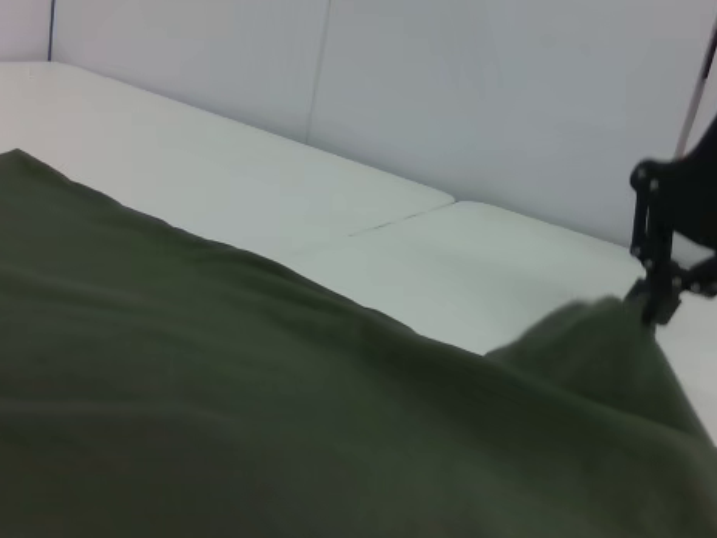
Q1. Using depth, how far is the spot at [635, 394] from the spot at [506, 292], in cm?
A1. 17.8

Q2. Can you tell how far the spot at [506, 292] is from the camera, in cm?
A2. 68.7

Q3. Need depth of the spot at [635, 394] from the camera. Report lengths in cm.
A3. 52.2

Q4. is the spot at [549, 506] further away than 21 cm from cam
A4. Yes.

